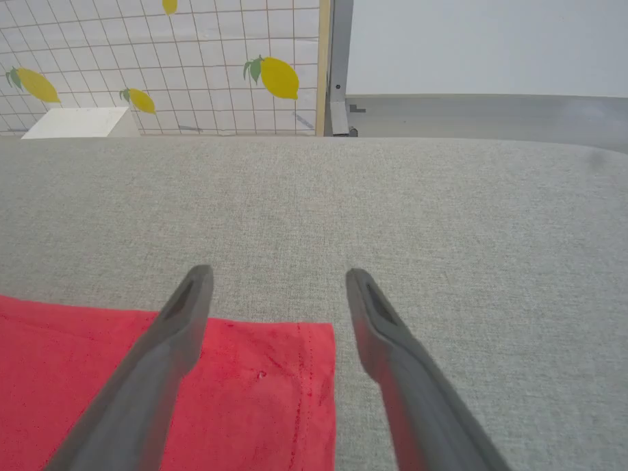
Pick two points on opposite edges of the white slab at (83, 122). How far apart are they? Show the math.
True size: about 24.3 cm
Edges: (35, 123), (133, 121)
Apparent size = sqrt((133 - 35)^2 + (123 - 121)^2) = 98 px
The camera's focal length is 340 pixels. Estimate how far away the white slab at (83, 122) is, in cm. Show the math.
Distance from the camera = focal length * true size / apparent size = 340 * 24.3 / 98 = 84.3 cm
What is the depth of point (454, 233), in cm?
21.2
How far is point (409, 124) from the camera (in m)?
0.92
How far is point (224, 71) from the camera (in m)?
0.71
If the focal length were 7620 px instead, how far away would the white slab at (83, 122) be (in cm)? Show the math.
Distance from the camera = focal length * true size / apparent size = 7620 * 24.3 / 98 = 1889.4 cm
